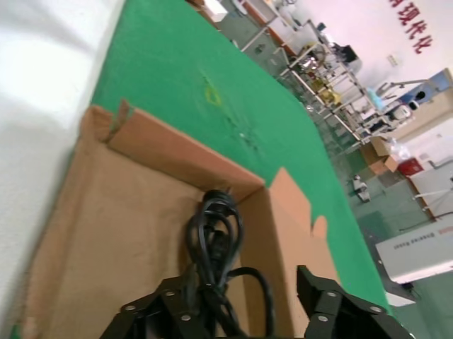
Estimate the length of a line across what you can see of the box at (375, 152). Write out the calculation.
Physical size ~ 59.4 cm
Edges: (369, 142), (386, 171)
Size in the image = sqrt((386 - 369)**2 + (171 - 142)**2) = 34 px
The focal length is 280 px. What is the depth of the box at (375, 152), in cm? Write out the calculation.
Depth = focal length * physical size / size in the image = 280 * 59.4 / 34 = 489.2 cm
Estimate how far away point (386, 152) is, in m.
4.761
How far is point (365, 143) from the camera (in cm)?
511.5
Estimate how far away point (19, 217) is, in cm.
18.8
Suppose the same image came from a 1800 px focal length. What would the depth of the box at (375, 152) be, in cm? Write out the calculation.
Depth = focal length * physical size / size in the image = 1800 * 59.4 / 34 = 3144.7 cm
